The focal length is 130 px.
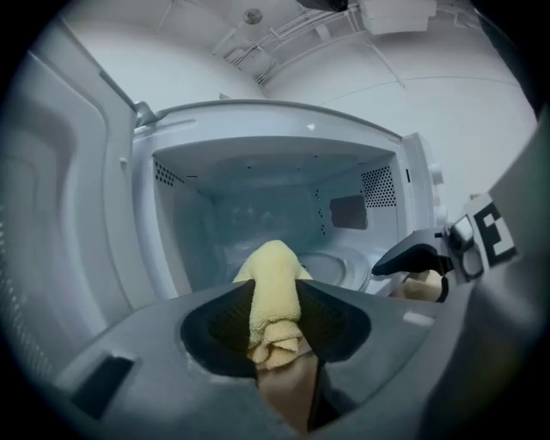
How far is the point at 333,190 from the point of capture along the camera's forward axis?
29.0 cm

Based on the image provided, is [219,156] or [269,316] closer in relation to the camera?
[269,316]

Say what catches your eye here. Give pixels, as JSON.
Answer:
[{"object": "glass plate", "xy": [334, 264]}]

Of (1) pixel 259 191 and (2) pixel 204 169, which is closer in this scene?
(2) pixel 204 169

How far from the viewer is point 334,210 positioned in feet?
0.973

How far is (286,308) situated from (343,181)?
0.865 feet

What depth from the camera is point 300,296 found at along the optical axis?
0.084 metres

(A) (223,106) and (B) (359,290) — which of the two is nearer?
(A) (223,106)

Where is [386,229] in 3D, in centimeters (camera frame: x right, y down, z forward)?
(18.7, 1.8, 17.9)

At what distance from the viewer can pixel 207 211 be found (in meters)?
0.239

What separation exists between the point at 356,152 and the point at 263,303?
0.193m

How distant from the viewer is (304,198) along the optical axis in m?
0.376

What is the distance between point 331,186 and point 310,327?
0.950 ft

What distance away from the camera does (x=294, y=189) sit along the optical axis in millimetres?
364

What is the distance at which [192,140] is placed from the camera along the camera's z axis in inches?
2.77

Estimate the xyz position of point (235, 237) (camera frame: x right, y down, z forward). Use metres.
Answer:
(-0.101, 0.049, 0.327)

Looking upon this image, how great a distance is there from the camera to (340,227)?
0.942ft

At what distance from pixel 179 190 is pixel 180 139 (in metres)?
0.056
